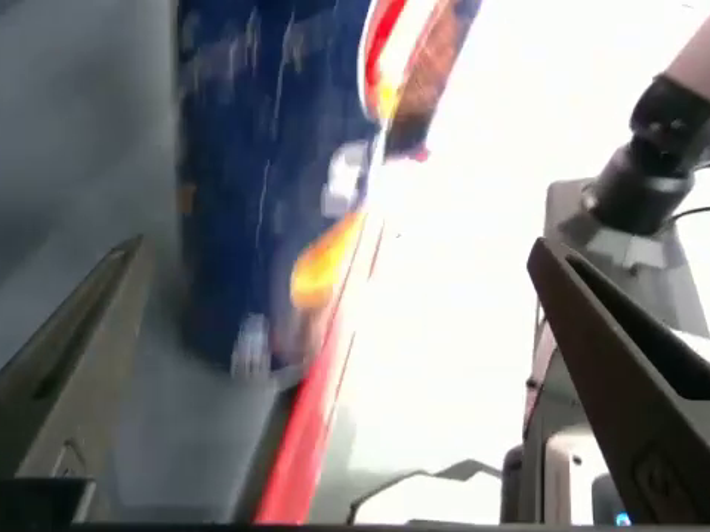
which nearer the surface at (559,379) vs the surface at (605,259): The surface at (559,379).
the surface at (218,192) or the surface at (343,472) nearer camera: The surface at (218,192).
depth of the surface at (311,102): 0.107 meters.
